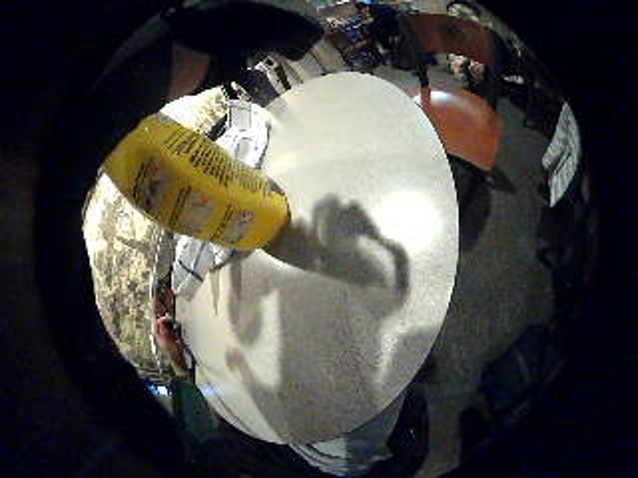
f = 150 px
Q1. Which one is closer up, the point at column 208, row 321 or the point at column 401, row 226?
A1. That would be the point at column 401, row 226.

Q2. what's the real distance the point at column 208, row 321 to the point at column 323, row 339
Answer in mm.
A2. My estimate is 173 mm.

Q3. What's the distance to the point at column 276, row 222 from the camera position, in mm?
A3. Somewhere near 102 mm.

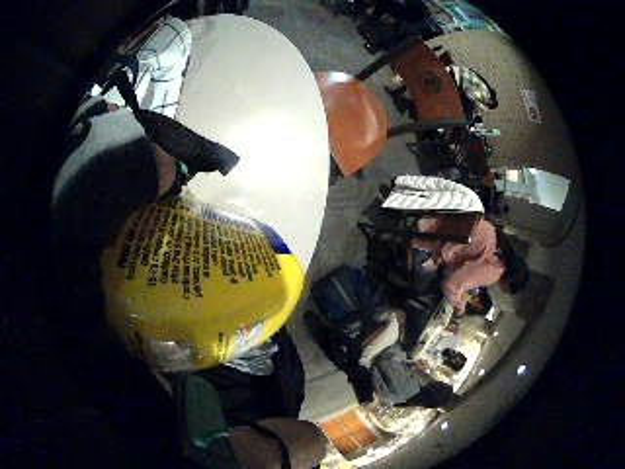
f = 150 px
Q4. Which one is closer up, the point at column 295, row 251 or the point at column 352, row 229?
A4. That would be the point at column 295, row 251.

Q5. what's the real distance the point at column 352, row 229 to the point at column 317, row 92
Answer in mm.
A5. My estimate is 1069 mm.

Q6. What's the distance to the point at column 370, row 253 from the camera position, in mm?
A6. Somewhere near 1297 mm.

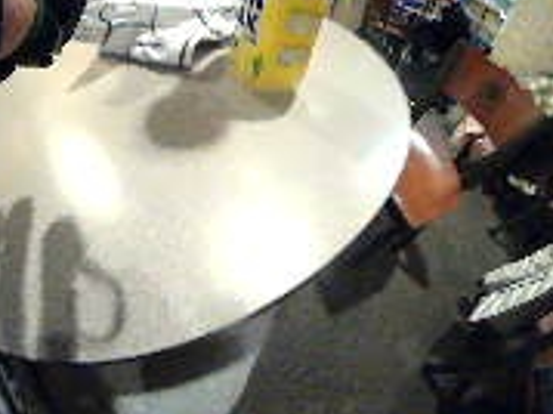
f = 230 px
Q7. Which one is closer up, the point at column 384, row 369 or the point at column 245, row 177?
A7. That would be the point at column 245, row 177.

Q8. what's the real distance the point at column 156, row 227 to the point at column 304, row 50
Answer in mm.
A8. My estimate is 167 mm.

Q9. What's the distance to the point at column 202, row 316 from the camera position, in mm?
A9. Somewhere near 89 mm.

